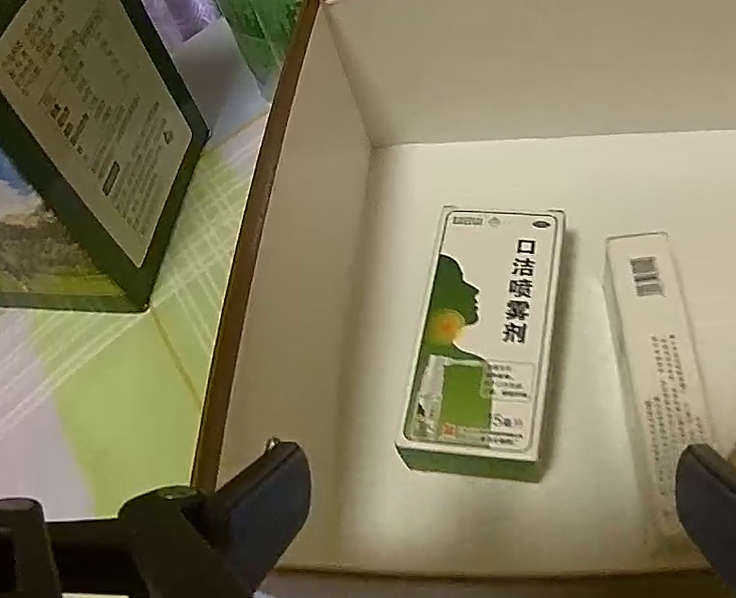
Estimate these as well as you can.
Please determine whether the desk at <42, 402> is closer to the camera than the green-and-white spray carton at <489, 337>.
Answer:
no
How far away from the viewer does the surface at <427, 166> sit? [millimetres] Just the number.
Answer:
384
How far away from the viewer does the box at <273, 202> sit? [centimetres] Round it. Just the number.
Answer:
26
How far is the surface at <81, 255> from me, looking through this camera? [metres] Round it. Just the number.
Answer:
0.34
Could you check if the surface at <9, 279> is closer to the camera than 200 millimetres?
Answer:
no
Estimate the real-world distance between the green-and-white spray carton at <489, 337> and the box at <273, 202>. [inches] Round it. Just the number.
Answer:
4
